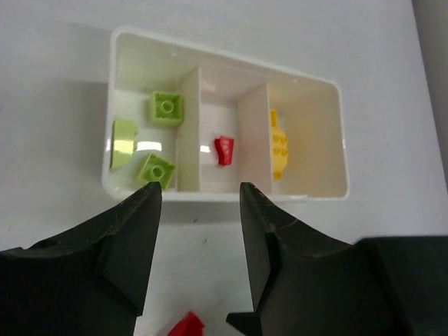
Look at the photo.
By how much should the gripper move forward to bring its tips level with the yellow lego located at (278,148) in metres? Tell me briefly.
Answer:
Approx. 0.159 m.
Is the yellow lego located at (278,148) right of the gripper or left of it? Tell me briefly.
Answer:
Right, I think.
